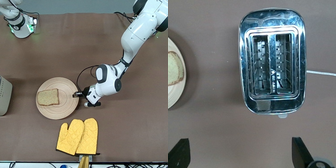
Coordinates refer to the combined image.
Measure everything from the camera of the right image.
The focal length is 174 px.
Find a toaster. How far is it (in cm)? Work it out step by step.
Pixel: (272, 67)
Edges: (271, 8), (273, 114)
Apparent size = sqrt((273 - 271)^2 + (114 - 8)^2) = 106 px
Actual size: about 24.6 cm
Depth = focal length * actual size / apparent size = 174 * 24.6 / 106 = 40.4 cm
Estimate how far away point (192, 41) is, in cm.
58.3
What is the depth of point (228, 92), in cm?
61.0
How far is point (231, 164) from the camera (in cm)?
66.3
